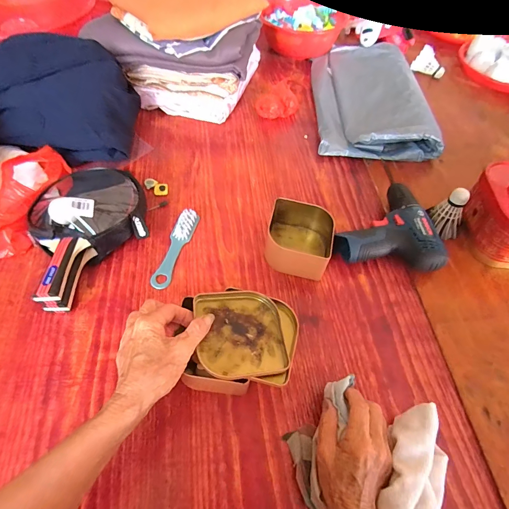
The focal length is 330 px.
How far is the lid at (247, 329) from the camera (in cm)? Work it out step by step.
Edge pixels: (195, 350), (287, 350)
Real span across the view ≈ 10.6 cm
Apparent span = 287 − 195 = 92 px
Distance = focal length × real span / apparent span = 330 × 10.6 / 92 = 38.0 cm
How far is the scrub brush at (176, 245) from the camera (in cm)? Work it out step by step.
Edge pixels: (193, 210), (156, 289)
Real span across the view ≈ 13.9 cm
Apparent span = √((193 − 156)² + (289 − 210)²) = 87 px
Distance = focal length × real span / apparent span = 330 × 13.9 / 87 = 52.7 cm
